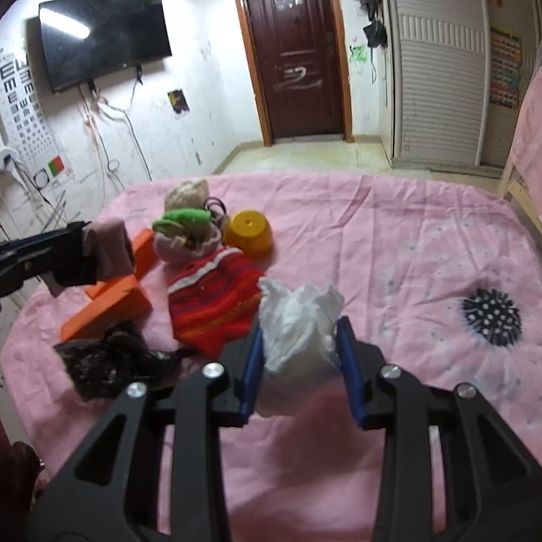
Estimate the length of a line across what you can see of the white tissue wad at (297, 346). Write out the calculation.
Actual size ~ 2.8 cm
Edge pixels: (263, 346), (335, 347)
Apparent size = sqrt((335 - 263)**2 + (347 - 346)**2) = 72 px
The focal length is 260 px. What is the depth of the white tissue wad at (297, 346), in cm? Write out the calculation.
Depth = focal length * actual size / apparent size = 260 * 2.8 / 72 = 10.1 cm
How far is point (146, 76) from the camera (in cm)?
103.9
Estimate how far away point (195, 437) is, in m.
0.05
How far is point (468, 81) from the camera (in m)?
1.18
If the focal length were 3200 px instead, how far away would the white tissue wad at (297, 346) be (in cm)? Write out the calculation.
Depth = focal length * actual size / apparent size = 3200 * 2.8 / 72 = 124.4 cm
